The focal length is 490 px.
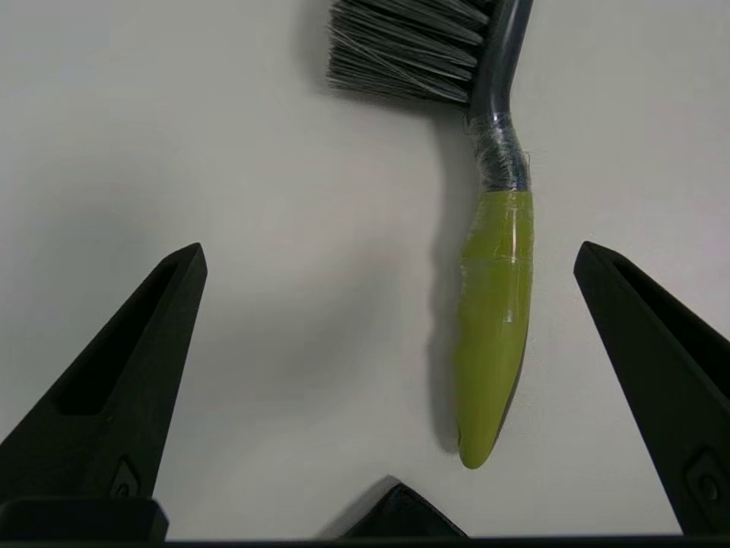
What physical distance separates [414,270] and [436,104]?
0.075 m

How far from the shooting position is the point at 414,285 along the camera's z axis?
0.222m

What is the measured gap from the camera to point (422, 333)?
0.222m

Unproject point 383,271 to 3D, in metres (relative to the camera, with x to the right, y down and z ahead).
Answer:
(0.008, -0.001, 0.223)

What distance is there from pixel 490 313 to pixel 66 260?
0.200 metres

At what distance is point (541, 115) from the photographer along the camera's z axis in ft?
0.712

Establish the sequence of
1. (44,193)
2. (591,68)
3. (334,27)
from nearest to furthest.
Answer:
(334,27) < (591,68) < (44,193)

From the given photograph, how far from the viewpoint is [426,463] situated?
0.222 meters

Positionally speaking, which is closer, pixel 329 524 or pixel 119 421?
pixel 119 421

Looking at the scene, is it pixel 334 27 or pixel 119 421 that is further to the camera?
pixel 334 27

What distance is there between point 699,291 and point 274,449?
20.2cm

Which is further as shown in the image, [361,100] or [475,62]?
[361,100]

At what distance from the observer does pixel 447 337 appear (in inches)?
8.71

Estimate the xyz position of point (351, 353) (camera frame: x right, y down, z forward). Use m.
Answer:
(-0.006, 0.036, 0.225)

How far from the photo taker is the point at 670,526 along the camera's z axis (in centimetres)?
21.4

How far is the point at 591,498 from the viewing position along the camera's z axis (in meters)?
0.216

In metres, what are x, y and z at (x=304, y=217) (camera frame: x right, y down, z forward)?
(-0.028, -0.026, 0.226)

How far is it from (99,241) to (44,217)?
0.031m

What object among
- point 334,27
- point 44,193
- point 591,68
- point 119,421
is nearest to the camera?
point 119,421

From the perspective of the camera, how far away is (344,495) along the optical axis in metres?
0.225

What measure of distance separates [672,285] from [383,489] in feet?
0.515

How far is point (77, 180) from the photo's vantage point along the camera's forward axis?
0.235 m

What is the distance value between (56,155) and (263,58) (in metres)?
0.111
